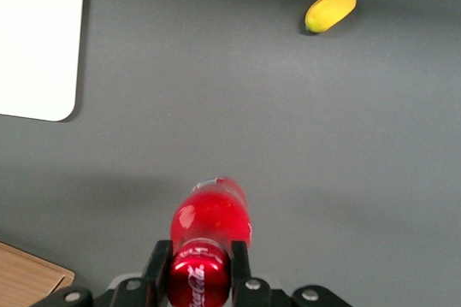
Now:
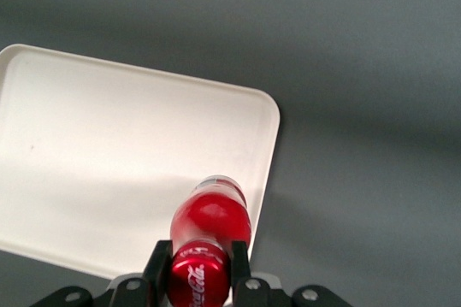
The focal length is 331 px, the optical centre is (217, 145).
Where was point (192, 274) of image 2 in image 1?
moved
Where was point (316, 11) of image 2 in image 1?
out of view
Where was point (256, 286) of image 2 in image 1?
on the gripper
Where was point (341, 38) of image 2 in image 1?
out of view
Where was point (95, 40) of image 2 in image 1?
out of view
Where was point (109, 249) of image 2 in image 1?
out of view
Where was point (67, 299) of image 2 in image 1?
on the gripper
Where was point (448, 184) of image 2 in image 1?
[217, 16]
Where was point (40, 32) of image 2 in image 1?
out of view
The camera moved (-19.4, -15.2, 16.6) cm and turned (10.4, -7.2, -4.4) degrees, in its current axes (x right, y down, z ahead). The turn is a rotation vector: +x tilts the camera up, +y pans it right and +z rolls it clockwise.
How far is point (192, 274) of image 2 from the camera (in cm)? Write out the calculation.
In image 1: it moved, so can't triangulate
Depth ≈ 12.8 cm
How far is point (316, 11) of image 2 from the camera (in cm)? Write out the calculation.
In image 1: out of view, so can't triangulate
Depth ≈ 40.2 cm
